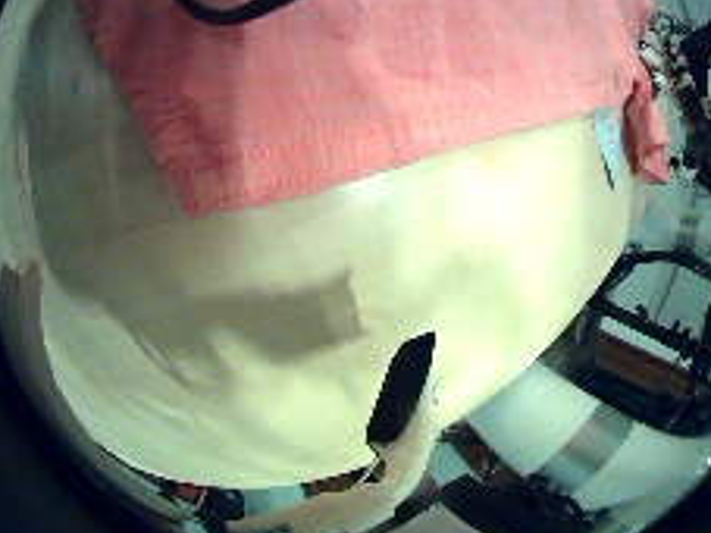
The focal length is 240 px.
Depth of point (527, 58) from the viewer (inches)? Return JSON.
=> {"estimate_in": 2.1}
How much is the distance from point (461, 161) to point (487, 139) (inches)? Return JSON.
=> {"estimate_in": 0.6}
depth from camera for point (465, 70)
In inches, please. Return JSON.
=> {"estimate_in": 2.0}
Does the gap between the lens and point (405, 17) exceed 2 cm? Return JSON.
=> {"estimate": true}
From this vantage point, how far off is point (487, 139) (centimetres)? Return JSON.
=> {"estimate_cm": 6.6}
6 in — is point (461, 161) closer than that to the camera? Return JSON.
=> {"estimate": true}
